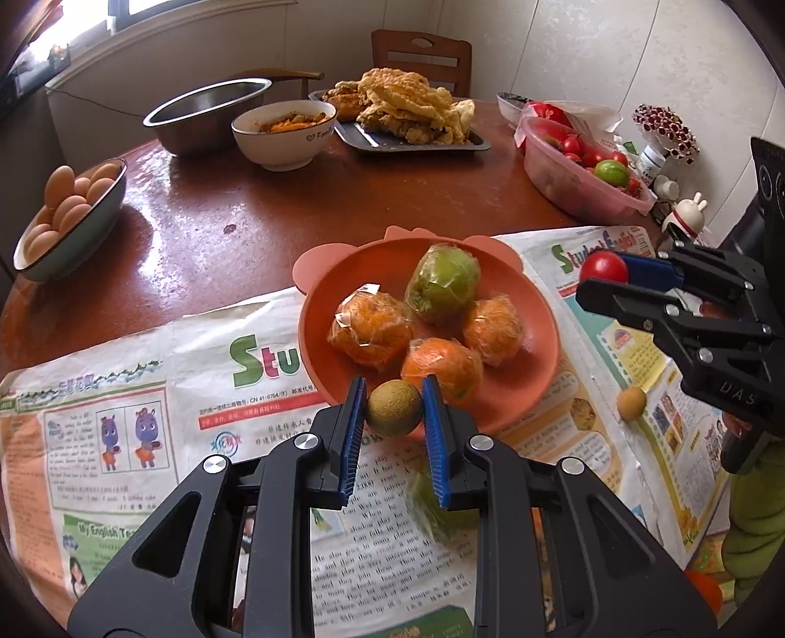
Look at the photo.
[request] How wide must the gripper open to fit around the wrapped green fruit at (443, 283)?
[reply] about 4.1 cm
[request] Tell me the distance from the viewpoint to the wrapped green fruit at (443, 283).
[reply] about 16.7 cm
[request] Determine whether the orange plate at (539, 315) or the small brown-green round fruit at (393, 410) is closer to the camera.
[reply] the small brown-green round fruit
